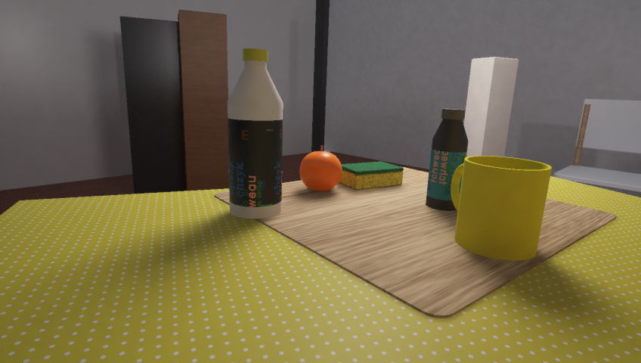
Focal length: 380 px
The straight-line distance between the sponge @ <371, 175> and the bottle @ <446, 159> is 144 mm.
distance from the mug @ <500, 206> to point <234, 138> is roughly 296 mm
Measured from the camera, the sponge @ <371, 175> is 625 mm away.
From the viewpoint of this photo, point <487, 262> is 366 mm away.
